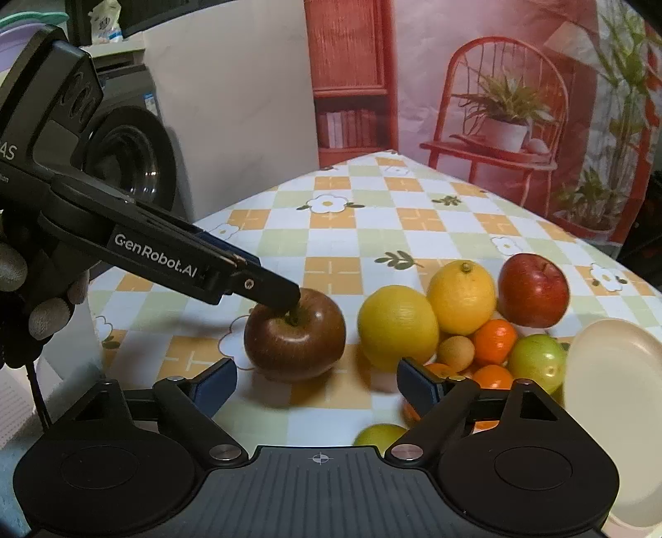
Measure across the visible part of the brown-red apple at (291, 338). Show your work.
Physical span ≈ 5.9 cm
Opposite edges: (247, 355), (344, 319)
Apparent span = sqrt((344 - 247)^2 + (355 - 319)^2) = 103 px
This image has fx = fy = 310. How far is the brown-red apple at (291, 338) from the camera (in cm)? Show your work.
Distance = focal length * physical span / apparent span = 310 * 5.9 / 103 = 17.8 cm
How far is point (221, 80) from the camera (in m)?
0.896
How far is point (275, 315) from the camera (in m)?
0.166
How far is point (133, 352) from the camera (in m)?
0.236
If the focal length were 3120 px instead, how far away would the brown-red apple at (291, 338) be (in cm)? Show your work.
Distance = focal length * physical span / apparent span = 3120 * 5.9 / 103 = 178.7 cm
